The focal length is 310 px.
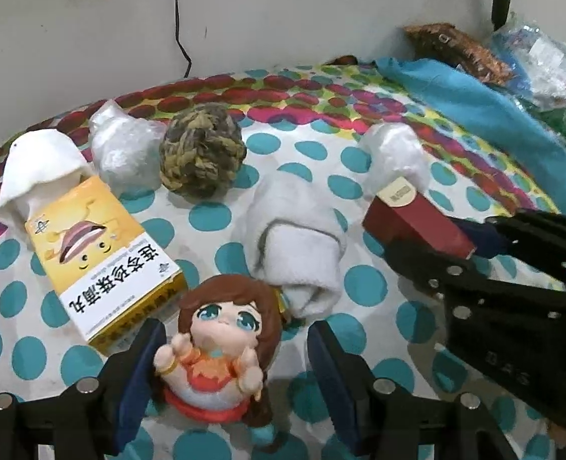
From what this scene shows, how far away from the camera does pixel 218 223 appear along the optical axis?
0.568 feet

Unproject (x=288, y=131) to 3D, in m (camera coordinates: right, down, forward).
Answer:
(0.006, -0.077, 0.234)

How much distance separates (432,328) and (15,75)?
389 millimetres

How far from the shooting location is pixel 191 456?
9.9cm

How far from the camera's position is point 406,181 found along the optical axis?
171 millimetres

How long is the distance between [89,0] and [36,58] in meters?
0.075

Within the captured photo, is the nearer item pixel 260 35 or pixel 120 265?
pixel 120 265

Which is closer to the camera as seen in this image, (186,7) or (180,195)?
(180,195)

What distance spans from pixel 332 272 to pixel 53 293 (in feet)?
0.481

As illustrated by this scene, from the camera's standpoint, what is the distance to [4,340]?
0.108 meters

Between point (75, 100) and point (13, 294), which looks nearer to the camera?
point (13, 294)

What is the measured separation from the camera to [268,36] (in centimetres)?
28.6

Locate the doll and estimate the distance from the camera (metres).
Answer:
(223,348), 0.097 metres

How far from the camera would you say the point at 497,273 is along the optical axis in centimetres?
17.5

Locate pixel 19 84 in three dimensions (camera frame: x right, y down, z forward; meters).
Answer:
(-0.245, -0.149, 0.190)

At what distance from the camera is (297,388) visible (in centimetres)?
12.4

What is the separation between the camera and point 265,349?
0.105 m

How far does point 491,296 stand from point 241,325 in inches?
3.97
